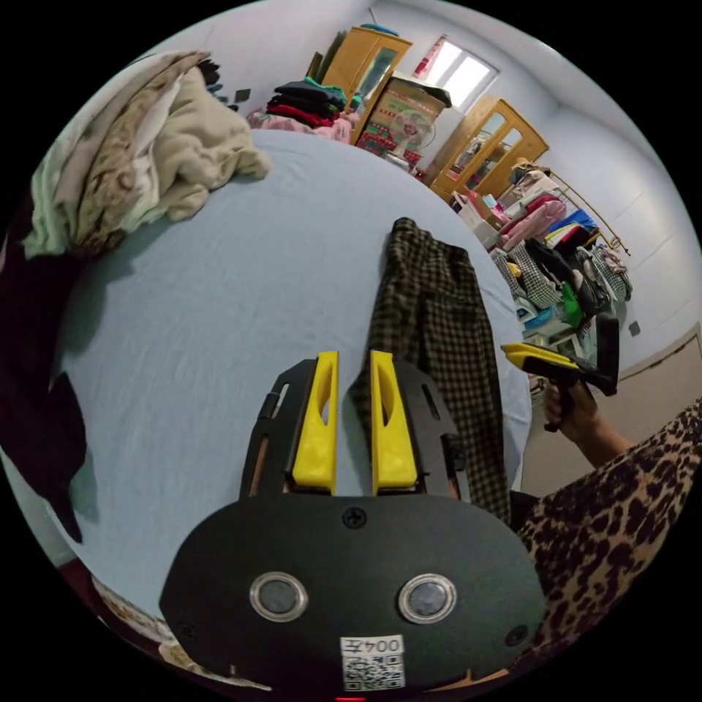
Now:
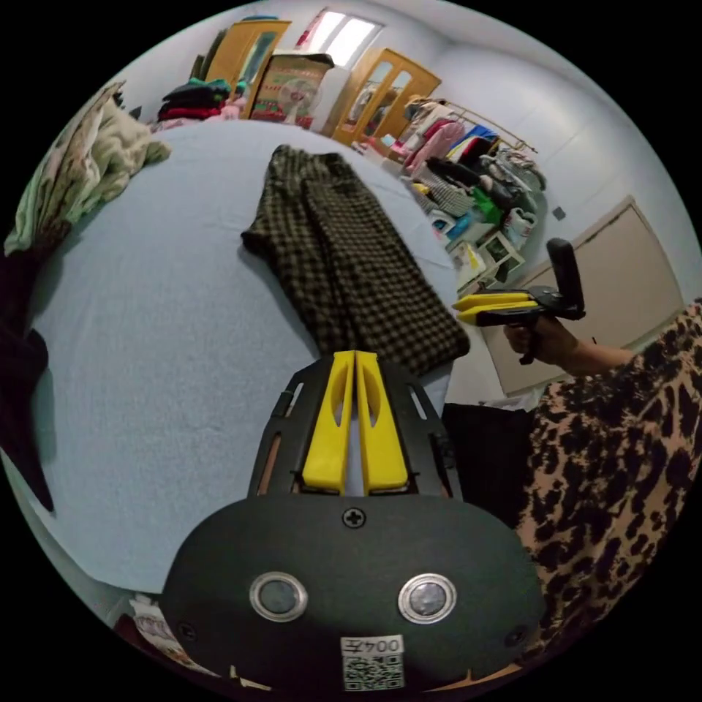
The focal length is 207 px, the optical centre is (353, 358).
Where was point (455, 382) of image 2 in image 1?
hidden
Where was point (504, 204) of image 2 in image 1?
[588, 308]
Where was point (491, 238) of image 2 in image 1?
[565, 338]
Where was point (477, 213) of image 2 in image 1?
[559, 310]
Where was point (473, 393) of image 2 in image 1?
hidden
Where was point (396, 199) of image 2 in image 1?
[503, 315]
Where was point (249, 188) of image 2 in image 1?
[362, 281]
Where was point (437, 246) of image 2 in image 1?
[525, 389]
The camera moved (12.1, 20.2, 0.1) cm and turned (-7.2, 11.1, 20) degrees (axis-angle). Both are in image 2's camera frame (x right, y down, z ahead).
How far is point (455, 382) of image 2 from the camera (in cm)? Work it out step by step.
Match in image 1: hidden, so can't triangulate
Depth by eye ≈ 174.5 cm
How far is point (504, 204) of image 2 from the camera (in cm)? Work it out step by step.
Match in image 1: (588, 308)
Lens distortion: too large to triangulate
Depth by eye ≈ 123.3 cm
